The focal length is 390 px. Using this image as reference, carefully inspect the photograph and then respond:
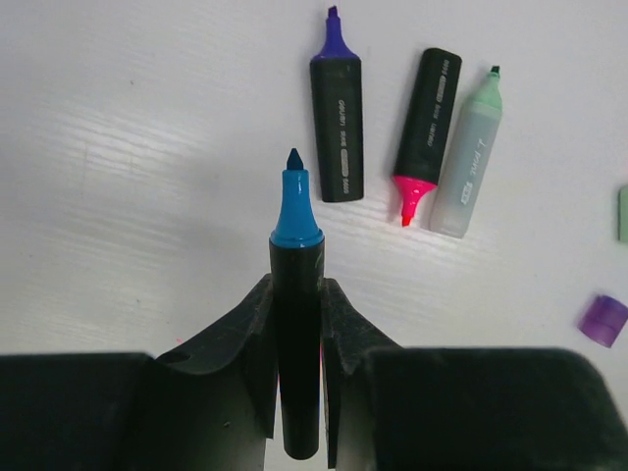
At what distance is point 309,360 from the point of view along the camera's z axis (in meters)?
0.122

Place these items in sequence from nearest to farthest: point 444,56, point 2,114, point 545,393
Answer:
point 545,393 → point 2,114 → point 444,56

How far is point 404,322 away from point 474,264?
59 mm

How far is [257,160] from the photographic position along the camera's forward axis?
20.5 centimetres

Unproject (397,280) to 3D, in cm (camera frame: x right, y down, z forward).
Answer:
(5.0, 2.4, 23.6)

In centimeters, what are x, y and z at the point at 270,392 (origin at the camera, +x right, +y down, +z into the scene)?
(-1.2, 3.9, 10.0)

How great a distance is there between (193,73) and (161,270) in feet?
0.336

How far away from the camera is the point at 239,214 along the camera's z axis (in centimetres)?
20.7

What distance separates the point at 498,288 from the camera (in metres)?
0.255

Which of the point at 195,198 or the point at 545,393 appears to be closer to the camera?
the point at 545,393

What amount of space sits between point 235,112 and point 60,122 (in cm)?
8.2

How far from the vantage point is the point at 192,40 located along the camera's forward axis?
7.42 inches

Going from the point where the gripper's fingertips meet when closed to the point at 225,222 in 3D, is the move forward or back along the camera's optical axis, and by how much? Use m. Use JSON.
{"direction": "forward", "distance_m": 0.057}

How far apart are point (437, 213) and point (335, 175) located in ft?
0.226

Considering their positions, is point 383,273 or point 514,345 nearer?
point 383,273

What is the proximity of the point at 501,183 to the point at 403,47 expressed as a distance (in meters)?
0.104

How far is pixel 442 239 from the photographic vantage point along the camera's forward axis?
0.239m

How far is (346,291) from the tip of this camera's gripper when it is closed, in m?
0.085

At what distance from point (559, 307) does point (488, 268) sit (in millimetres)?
70

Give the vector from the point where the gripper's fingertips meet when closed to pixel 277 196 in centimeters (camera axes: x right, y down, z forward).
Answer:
(-1.6, -4.0, 6.1)

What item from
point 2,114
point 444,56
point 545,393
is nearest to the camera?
point 545,393

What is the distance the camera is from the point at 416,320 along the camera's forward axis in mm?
244

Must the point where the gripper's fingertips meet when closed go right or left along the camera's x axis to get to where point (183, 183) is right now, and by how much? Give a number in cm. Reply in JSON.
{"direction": "left", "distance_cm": 6.3}

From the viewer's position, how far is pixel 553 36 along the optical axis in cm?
23.5

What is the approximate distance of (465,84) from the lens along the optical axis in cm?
22.6

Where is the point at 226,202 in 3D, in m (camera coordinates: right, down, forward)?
(-0.048, -0.021, 0.205)

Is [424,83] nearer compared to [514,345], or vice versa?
[424,83]
